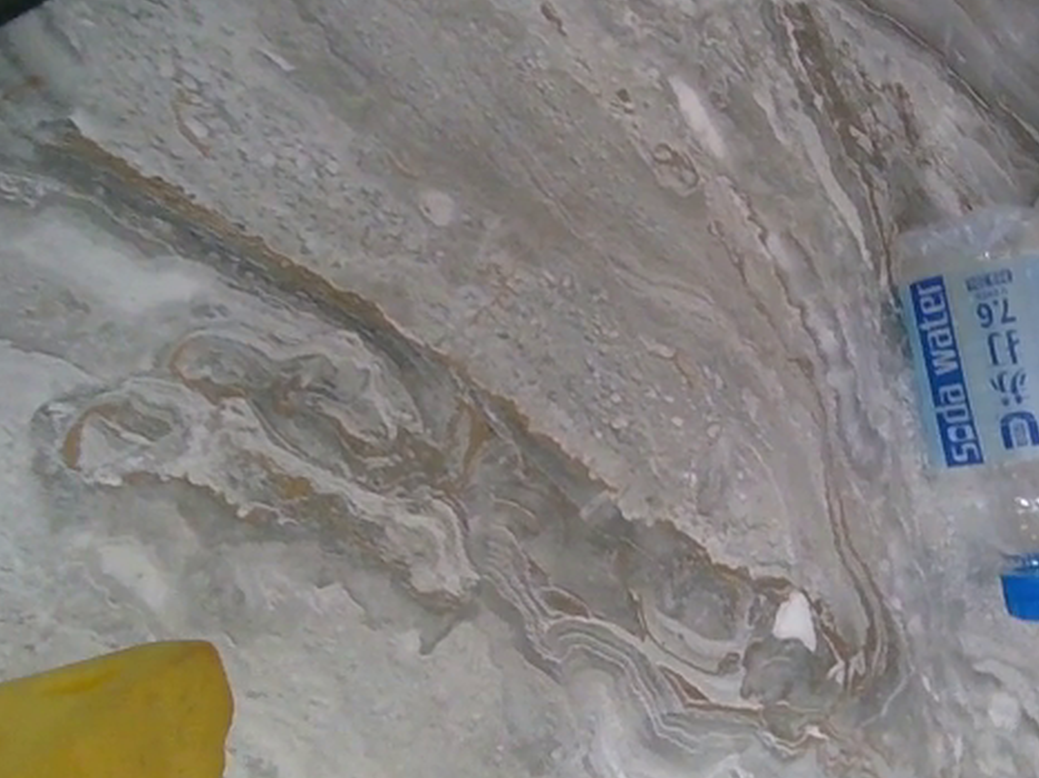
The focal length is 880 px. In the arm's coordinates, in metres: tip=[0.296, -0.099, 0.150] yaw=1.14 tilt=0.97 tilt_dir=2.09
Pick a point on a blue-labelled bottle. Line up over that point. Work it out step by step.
Blue-labelled bottle: pixel (1006, 368)
Spot straight below the gripper: (269, 647)
Gap right in the image ≈ 0.239 m
Gap up in the image ≈ 0.096 m
Image right, in the arm's axes = (cos(yaw), sin(yaw)) = (cos(1.14), sin(1.14)) = (0.418, 0.909)
Image up, in the arm's axes = (-sin(yaw), cos(yaw)) = (-0.909, 0.418)
Move = gap right × image right + gap up × image up = 0.239 × (0.418, 0.909) + 0.096 × (-0.909, 0.418) = (0.013, 0.257) m
Goal = tip + move = (0.296, -0.099) + (0.013, 0.257) = (0.309, 0.158) m
Length of the move = √(0.013² + 0.257²) = 0.257 m
Lined up to begin with (within 0.02 m)? 0.257 ≥ 0.02, so no
